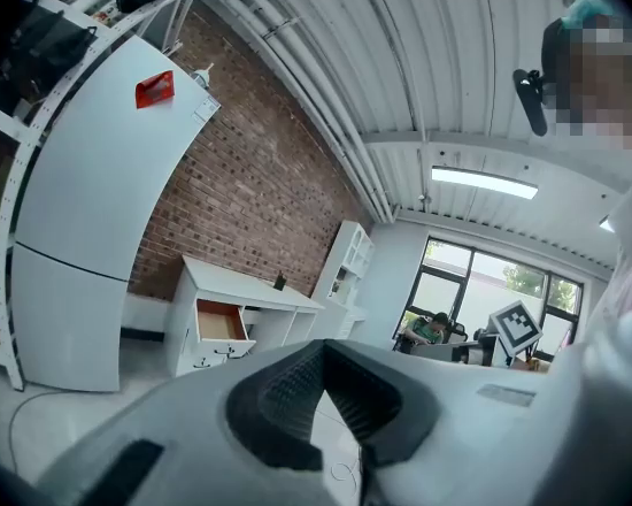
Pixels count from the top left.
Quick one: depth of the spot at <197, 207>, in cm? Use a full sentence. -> Measured from the camera, the spot at <197, 207> is 117.5 centimeters away.
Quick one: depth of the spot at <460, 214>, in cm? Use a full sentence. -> Measured from the camera, the spot at <460, 214> is 260.7 centimeters away.
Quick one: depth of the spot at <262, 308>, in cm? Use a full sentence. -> Measured from the camera, the spot at <262, 308> is 172.5 centimeters away.
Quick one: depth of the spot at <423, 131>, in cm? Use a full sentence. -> Measured from the camera, the spot at <423, 131> is 137.4 centimeters away.
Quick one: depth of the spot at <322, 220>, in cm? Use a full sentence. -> Measured from the camera, the spot at <322, 220> is 236.6 centimeters away.
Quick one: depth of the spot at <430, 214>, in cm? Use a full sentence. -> Measured from the camera, the spot at <430, 214> is 305.4 centimeters away.
